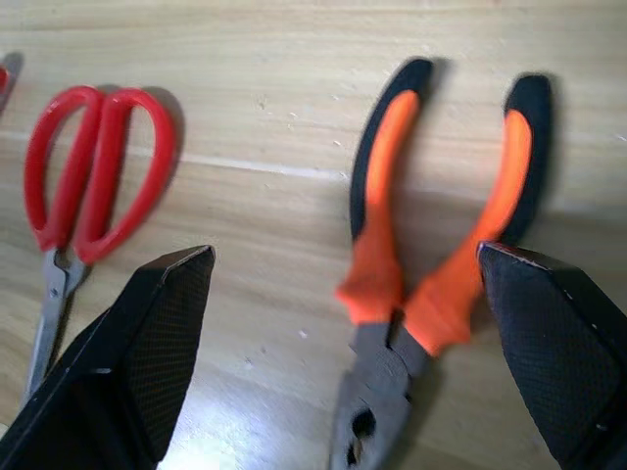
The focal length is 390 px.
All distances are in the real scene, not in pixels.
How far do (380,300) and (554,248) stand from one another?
0.06m

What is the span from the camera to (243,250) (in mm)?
157

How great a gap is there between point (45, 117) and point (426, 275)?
21.3cm

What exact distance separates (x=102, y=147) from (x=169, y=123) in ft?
0.12

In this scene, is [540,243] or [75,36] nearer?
[540,243]

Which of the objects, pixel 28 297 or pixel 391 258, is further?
pixel 28 297

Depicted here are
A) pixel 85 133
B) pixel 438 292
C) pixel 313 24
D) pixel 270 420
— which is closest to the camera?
pixel 438 292

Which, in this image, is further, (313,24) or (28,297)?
(28,297)

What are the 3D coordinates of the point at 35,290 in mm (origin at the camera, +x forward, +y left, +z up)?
(196, 140, -29)

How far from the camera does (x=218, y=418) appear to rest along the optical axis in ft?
0.48

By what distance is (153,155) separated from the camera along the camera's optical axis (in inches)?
6.93

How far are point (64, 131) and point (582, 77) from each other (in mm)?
239

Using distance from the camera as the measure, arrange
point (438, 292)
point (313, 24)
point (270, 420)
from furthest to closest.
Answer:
point (313, 24) → point (270, 420) → point (438, 292)

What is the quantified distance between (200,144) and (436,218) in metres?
0.11

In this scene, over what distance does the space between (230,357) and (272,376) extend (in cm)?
1.9

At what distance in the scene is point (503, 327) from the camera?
0.09 m

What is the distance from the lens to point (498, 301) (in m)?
0.09

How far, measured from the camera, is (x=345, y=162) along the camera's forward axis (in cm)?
14.9

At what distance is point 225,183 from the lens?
6.58 inches

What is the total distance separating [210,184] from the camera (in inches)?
6.68

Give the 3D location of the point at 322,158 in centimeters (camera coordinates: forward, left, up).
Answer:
(15.3, -0.6, 3.0)

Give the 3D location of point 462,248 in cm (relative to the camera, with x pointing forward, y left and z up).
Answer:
(11.8, -4.7, -0.4)

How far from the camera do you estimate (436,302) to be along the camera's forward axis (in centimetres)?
11.4
